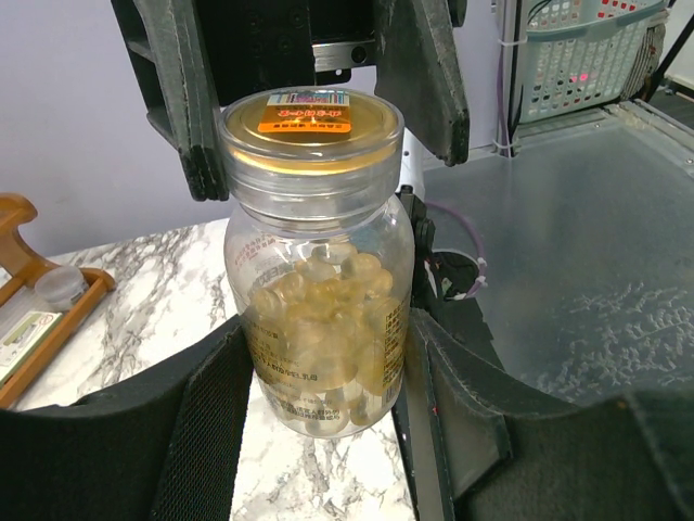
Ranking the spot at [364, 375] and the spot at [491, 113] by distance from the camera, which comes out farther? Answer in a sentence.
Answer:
The spot at [491, 113] sits farther back.
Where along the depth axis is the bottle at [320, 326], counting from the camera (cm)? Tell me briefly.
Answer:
10.4 cm, roughly.
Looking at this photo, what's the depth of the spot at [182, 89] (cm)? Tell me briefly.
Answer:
Around 9.1 cm.
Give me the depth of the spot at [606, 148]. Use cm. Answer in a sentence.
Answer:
That's 71.2 cm.
